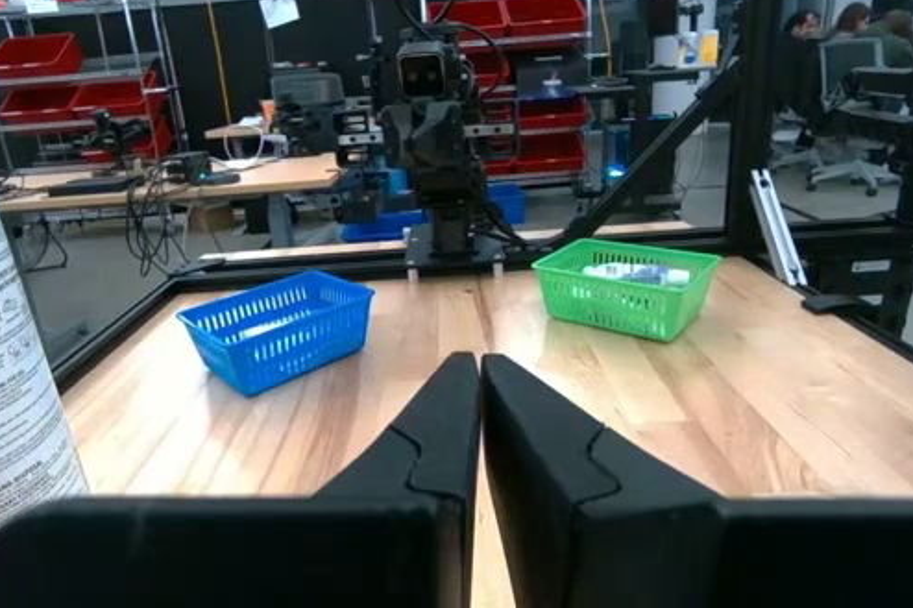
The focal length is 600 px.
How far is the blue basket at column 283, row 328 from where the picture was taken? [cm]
50.5

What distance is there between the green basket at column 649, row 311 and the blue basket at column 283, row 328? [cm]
32.1

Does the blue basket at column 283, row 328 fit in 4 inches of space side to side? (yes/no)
no

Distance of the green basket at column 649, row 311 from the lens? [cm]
53.4

